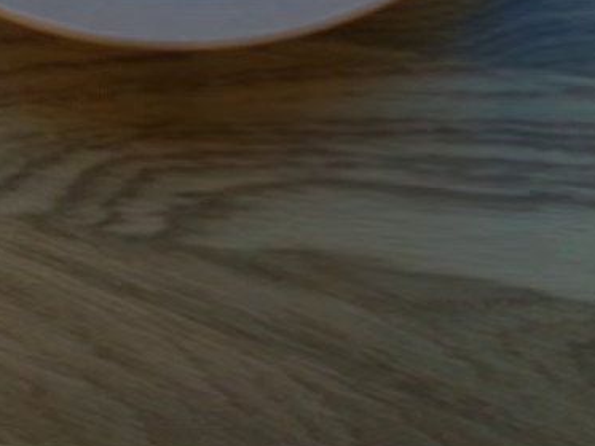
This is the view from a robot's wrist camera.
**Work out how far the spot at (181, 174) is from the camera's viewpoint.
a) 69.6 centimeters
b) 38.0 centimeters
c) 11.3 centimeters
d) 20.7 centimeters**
d

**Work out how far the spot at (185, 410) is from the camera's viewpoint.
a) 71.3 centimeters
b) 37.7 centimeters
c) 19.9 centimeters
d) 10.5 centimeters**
c

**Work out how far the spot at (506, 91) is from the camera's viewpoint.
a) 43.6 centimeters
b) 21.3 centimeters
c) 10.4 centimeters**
b

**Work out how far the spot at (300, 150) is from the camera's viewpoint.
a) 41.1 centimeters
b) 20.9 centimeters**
b

